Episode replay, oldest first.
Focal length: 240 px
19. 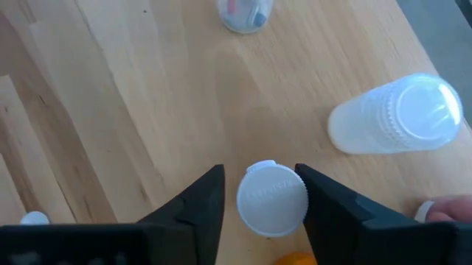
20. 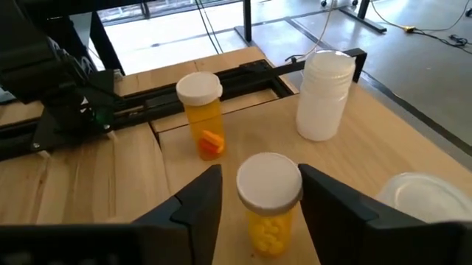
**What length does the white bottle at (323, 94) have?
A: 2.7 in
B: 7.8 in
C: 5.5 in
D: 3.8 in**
A

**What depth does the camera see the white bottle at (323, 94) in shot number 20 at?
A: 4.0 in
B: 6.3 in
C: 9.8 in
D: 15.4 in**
B

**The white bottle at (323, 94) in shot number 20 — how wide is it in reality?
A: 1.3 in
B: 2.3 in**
A

